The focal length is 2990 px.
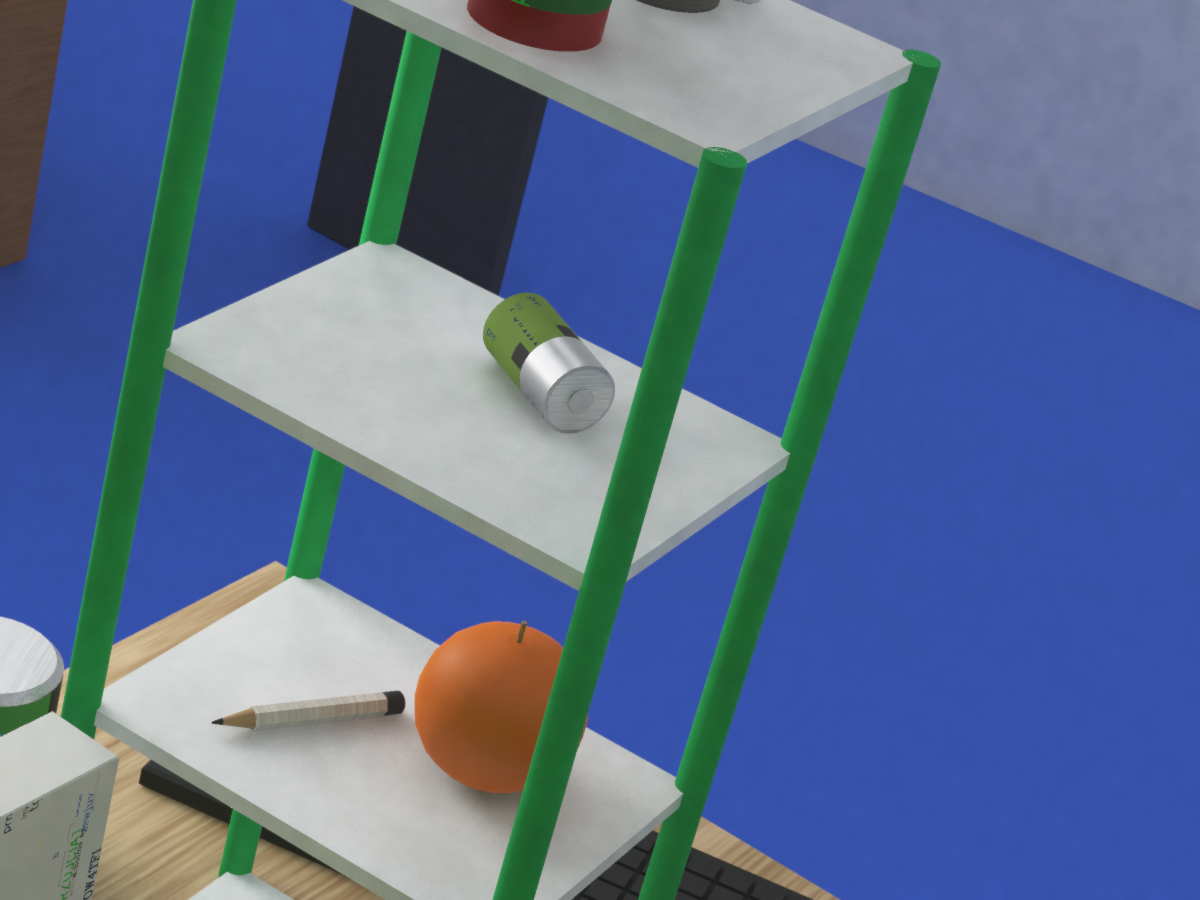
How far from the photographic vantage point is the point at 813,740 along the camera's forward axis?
3.19 metres

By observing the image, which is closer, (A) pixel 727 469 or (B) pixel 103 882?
(A) pixel 727 469

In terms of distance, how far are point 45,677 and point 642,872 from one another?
13.50 inches

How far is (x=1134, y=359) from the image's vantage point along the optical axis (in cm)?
421.6

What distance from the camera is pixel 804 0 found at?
4.53 metres

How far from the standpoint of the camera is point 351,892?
1.55 m

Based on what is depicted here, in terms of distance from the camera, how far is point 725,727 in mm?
1344

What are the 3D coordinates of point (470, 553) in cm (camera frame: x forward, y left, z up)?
(334.6, 14.5, -11.6)

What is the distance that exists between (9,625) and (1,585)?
1618 millimetres

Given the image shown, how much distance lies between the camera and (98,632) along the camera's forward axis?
1.28 m

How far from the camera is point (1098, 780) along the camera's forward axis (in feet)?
10.67

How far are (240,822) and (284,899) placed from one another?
4.6cm

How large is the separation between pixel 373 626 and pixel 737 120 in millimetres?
416

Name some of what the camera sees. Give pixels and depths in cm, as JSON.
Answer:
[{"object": "pencil", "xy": [317, 711], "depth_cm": 133.4}]

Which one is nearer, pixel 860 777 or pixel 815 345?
pixel 815 345

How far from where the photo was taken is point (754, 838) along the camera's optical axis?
300.8 cm

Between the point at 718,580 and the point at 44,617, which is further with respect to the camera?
the point at 718,580

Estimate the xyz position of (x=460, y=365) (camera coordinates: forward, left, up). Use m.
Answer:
(1.271, 0.059, 0.036)
